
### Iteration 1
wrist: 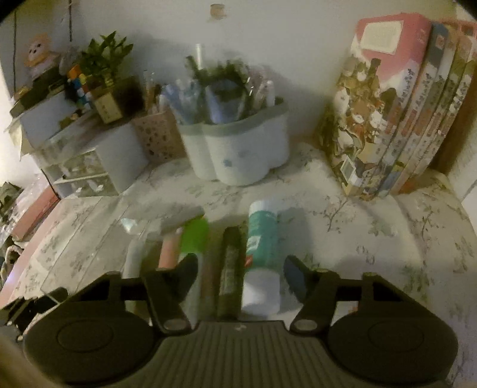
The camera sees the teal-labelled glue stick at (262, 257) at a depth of 177 millimetres.
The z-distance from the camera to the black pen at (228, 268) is 187 millimetres.
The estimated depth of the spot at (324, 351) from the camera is 44 millimetres.

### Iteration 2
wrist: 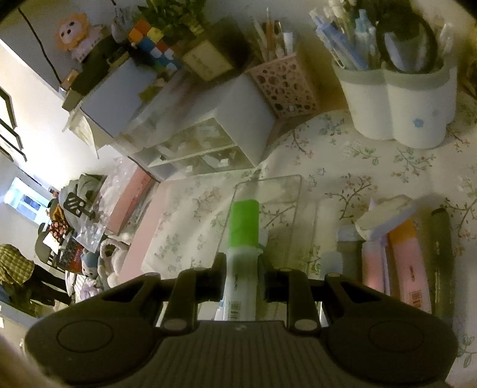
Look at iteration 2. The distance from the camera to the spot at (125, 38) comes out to 231 millimetres.
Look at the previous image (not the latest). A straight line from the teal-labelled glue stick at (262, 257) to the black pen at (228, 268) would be 33 millimetres long.
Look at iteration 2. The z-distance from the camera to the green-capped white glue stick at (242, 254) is 138 millimetres.
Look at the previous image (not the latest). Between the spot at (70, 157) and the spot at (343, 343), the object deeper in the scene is the spot at (70, 157).
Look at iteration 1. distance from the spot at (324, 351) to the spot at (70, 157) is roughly 425 millimetres
